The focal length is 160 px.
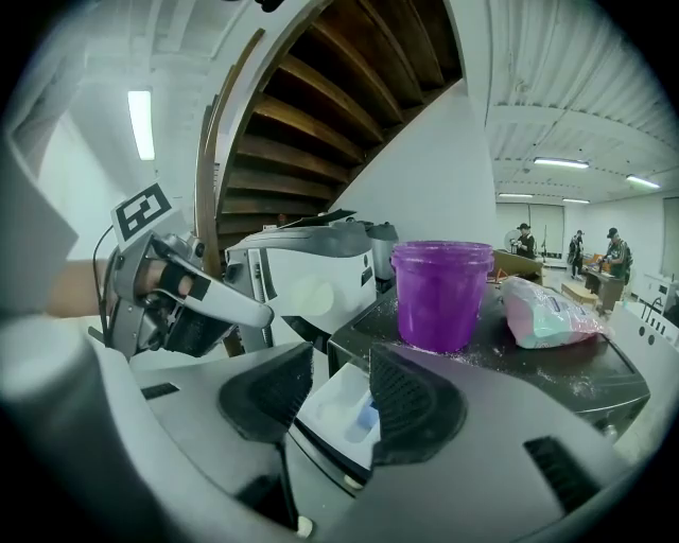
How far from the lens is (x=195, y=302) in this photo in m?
0.102

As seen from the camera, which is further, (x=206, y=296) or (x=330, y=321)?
(x=330, y=321)

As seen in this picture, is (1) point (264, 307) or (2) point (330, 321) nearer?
(1) point (264, 307)

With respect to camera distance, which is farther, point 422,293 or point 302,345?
point 422,293

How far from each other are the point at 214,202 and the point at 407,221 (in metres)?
1.763

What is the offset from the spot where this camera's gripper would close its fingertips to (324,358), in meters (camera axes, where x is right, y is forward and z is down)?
(-0.049, 0.439, 0.291)

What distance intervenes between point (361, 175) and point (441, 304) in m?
1.762

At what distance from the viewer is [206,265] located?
43.97 inches

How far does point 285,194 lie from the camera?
1.438m

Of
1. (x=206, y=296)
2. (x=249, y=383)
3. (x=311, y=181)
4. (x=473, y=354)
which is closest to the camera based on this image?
(x=249, y=383)

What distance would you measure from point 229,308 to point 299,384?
0.283ft

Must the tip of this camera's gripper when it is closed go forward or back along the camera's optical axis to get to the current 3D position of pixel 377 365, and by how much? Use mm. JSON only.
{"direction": "back", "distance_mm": 21}

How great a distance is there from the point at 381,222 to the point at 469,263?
1552mm

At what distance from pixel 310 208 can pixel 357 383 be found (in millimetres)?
1918

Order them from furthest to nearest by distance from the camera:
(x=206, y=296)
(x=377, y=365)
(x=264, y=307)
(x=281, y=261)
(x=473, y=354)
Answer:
(x=281, y=261) → (x=473, y=354) → (x=264, y=307) → (x=206, y=296) → (x=377, y=365)

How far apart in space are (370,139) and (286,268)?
1.520 meters

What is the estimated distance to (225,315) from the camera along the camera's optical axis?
0.115 meters

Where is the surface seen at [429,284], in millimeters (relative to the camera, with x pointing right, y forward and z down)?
(123, 202, 25)

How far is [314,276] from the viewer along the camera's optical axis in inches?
19.99

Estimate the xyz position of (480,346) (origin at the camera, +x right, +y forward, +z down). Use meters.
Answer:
(0.239, 0.204, 0.136)

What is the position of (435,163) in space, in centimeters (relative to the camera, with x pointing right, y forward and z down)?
(87.0, 117.7, -93.0)

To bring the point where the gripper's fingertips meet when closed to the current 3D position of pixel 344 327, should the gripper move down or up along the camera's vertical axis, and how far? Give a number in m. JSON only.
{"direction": "down", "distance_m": 0.073}

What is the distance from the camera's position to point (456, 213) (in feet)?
3.963

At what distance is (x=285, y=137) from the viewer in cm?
95.2

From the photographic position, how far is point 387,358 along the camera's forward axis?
7.5cm

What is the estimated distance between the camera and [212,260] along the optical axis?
115.2cm

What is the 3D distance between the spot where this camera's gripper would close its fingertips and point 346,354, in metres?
0.177
